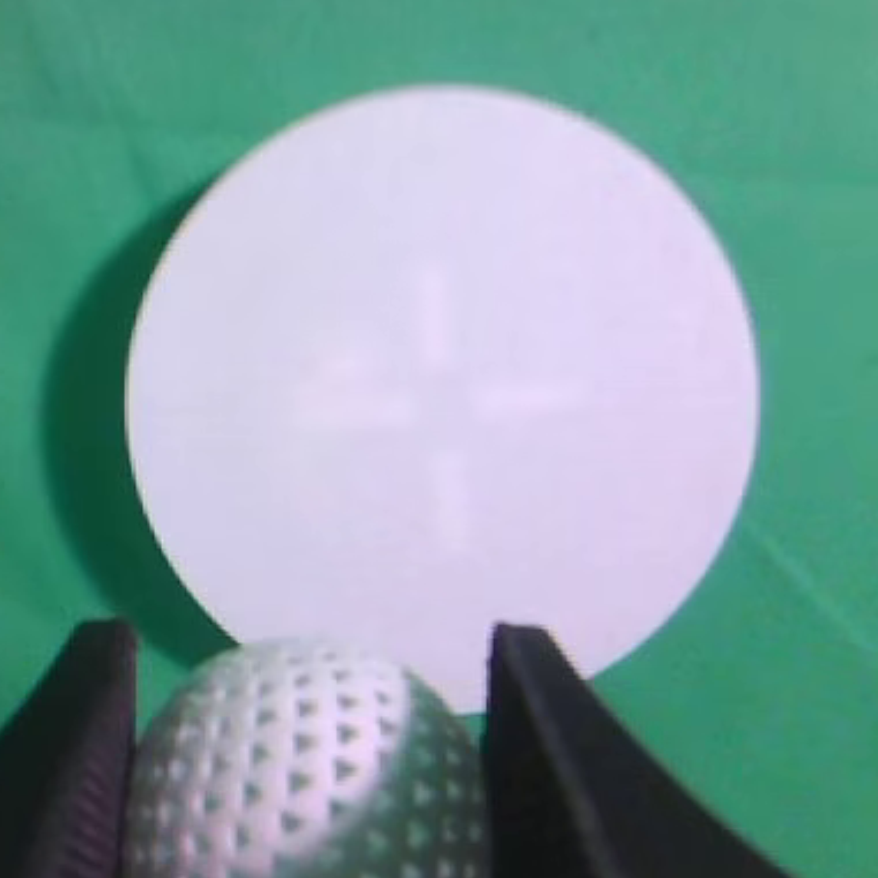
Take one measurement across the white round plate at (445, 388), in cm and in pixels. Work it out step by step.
Physical size ≈ 12.1 cm
Edge pixels: (148, 295), (746, 484)
Size in pixels = √((746 - 148)² + (484 - 295)²) = 627 px
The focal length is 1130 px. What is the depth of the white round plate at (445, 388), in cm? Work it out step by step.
Depth = focal length × physical size / size in pixels = 1130 × 12.1 / 627 = 21.8 cm
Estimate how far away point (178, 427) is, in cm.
22.2
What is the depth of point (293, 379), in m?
0.222
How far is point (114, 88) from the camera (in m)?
0.239
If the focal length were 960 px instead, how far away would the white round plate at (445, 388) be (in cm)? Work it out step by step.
Depth = focal length × physical size / size in pixels = 960 × 12.1 / 627 = 18.5 cm
